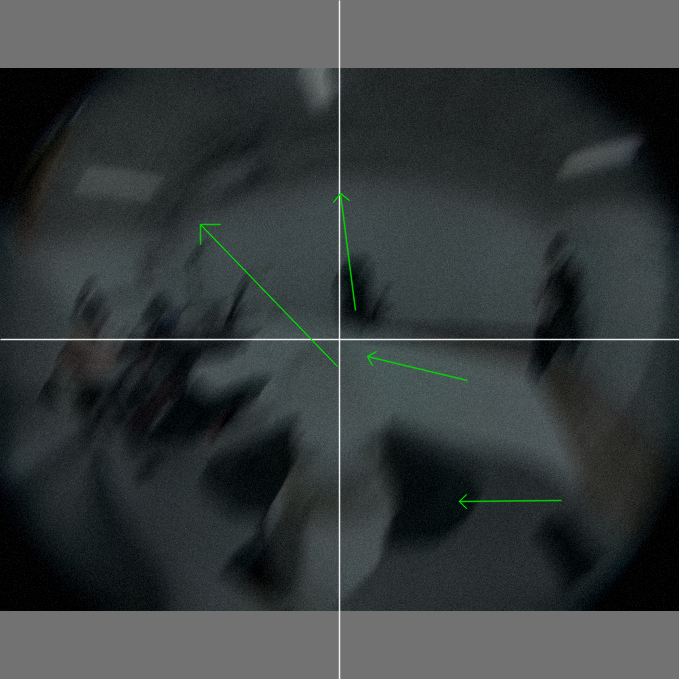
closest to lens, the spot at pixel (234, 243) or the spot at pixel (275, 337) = The spot at pixel (275, 337)
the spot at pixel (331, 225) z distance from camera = 2.08 m
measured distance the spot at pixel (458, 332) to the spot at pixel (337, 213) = 2.79 m
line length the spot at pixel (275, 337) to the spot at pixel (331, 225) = 2.40 m
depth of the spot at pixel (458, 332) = 2.45 m
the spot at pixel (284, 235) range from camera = 2.18 m
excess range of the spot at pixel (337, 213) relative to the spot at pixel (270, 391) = 1.76 m
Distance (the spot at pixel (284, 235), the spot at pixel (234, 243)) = 1.00 m
